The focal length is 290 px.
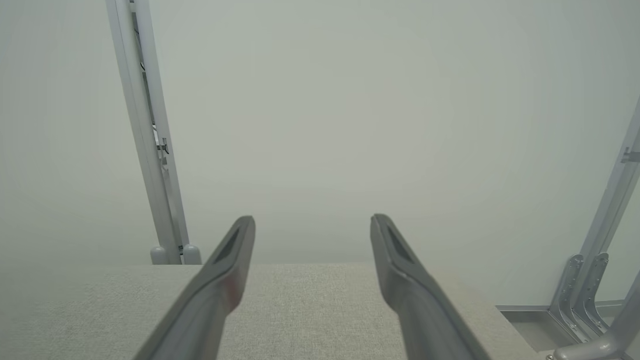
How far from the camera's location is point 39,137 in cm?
58.4

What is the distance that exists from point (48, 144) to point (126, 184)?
0.589 ft

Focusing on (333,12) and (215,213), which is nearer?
(333,12)

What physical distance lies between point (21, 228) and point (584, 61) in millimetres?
1295

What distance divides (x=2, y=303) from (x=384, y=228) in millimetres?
466

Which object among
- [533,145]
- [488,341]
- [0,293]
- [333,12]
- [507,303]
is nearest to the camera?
[488,341]

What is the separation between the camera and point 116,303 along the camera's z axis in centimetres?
31.3

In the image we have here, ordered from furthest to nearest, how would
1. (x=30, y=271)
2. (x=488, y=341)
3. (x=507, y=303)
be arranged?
(x=507, y=303) → (x=30, y=271) → (x=488, y=341)

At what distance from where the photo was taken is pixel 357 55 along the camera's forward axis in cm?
56.6

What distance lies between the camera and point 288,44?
55.8 centimetres

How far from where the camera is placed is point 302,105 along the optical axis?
0.594 meters

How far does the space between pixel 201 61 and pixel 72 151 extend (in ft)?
1.148

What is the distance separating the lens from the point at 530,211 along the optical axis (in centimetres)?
66.2

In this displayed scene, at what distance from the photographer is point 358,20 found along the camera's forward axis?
548mm

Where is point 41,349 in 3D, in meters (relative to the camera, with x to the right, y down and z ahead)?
(-0.264, 0.161, 0.241)

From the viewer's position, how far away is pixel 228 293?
0.256 feet

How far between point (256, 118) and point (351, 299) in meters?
0.413

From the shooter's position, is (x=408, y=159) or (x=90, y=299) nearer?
(x=90, y=299)

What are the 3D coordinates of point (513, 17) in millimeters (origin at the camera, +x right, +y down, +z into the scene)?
(354, -299, 544)

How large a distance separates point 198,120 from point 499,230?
28.47 inches

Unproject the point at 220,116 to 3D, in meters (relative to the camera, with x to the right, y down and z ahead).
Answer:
(-0.207, -0.131, 0.598)

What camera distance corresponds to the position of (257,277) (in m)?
0.382

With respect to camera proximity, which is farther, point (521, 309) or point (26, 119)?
point (521, 309)
